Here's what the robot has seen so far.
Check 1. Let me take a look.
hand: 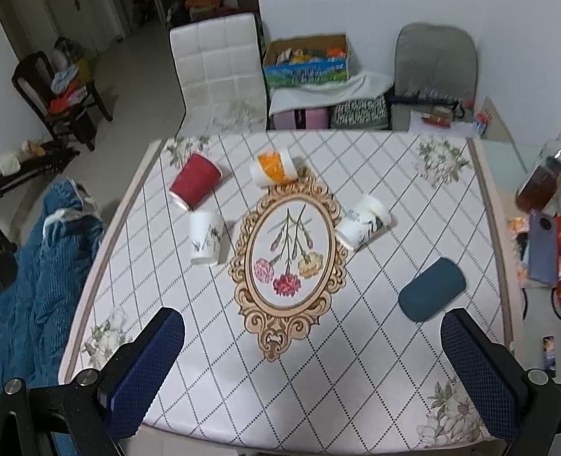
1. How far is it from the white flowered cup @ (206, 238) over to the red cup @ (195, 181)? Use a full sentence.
Measured point to point, the white flowered cup @ (206, 238) and the red cup @ (195, 181) are 15.1 cm apart.
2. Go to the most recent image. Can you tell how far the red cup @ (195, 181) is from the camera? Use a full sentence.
The distance from the camera to the red cup @ (195, 181) is 63.2 cm.
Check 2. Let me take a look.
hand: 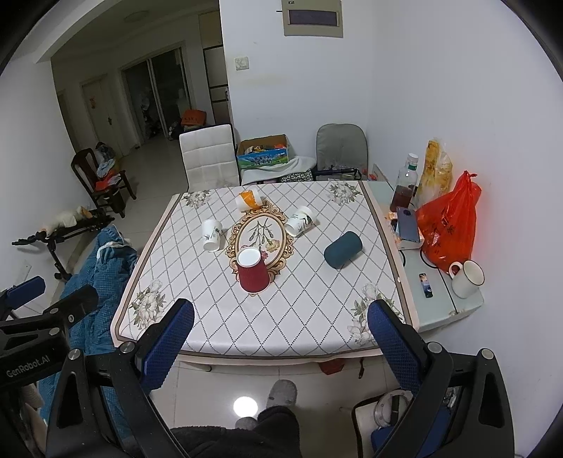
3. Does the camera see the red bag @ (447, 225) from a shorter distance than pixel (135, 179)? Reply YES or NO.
YES
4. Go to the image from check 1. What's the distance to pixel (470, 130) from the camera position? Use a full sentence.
The distance between the camera and pixel (470, 130) comes out to 104.0 cm.
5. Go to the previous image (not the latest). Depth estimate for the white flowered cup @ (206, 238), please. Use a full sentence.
Looking through the camera, the white flowered cup @ (206, 238) is about 54.8 cm away.
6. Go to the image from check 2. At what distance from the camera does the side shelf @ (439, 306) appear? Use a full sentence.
The side shelf @ (439, 306) lies at roughly 47.6 cm from the camera.
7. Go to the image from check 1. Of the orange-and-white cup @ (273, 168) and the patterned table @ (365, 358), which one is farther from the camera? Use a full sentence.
Seen from the camera, of the patterned table @ (365, 358) and the orange-and-white cup @ (273, 168) the further one is the orange-and-white cup.
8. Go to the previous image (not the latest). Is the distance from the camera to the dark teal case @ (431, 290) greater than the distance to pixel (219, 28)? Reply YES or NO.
NO
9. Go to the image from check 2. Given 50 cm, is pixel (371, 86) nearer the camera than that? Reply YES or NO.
NO
